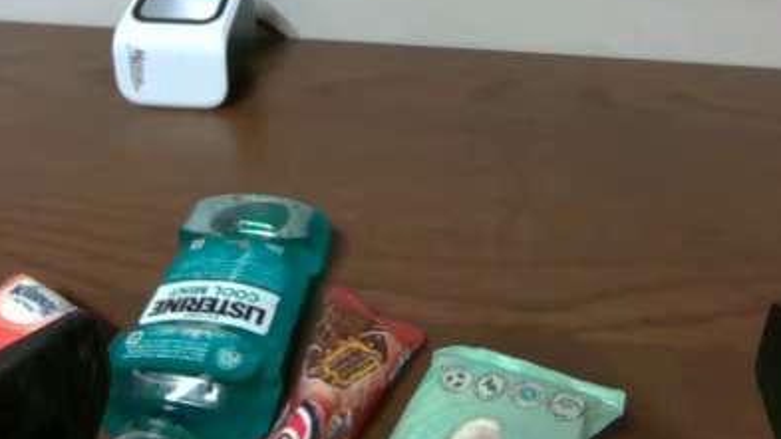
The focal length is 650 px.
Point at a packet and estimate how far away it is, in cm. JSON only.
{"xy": [495, 426], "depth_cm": 22.9}
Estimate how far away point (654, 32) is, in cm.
58.4
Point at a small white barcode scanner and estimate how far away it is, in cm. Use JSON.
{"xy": [185, 26], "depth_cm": 47.7}
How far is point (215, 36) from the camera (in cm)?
47.3
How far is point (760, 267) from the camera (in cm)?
35.6
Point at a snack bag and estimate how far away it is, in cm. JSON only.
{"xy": [22, 306], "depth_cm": 28.1}
